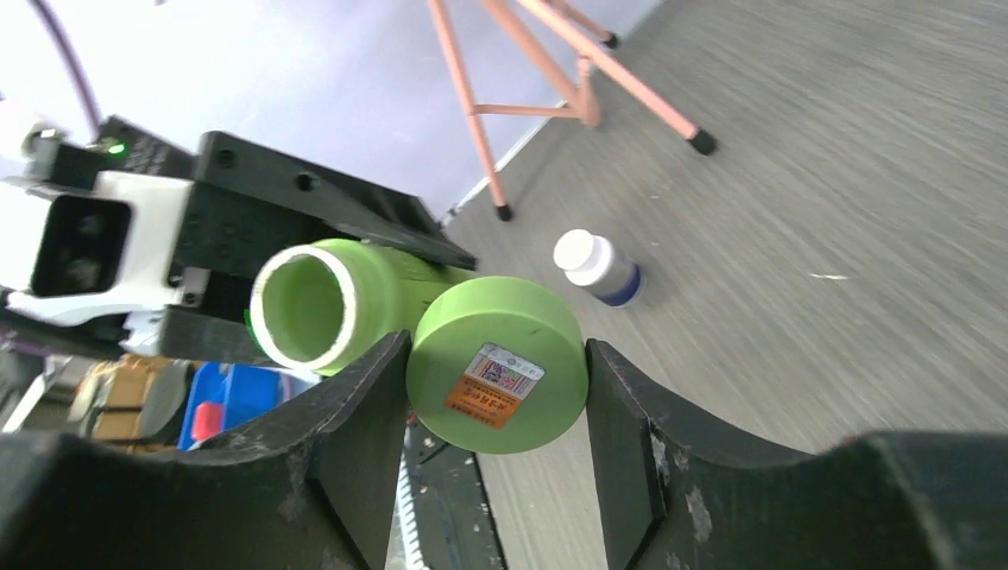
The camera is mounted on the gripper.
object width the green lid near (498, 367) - 4.6 cm
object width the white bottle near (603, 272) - 4.6 cm
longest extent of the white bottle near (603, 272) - 9.4 cm
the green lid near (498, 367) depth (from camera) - 13.1 cm
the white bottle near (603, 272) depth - 45.7 cm
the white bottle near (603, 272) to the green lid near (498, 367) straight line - 33.9 cm
